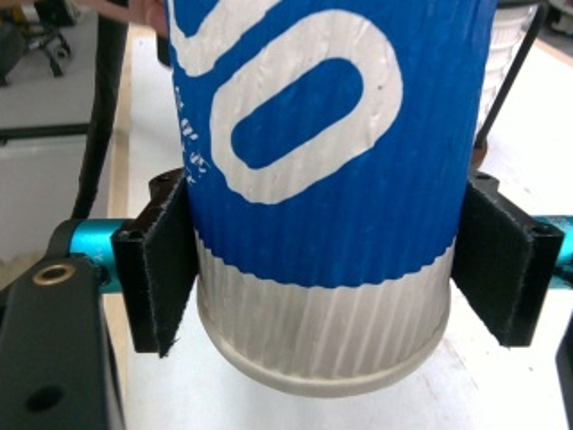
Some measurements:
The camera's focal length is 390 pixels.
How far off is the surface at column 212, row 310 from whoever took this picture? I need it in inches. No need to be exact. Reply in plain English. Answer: Its depth is about 4 inches.
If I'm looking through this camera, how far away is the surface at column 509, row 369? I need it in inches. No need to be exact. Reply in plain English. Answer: I'd estimate 8 inches.
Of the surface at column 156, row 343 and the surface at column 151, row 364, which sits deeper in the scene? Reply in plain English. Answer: That's the surface at column 151, row 364.
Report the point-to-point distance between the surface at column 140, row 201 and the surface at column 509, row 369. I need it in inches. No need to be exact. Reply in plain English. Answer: 10 inches
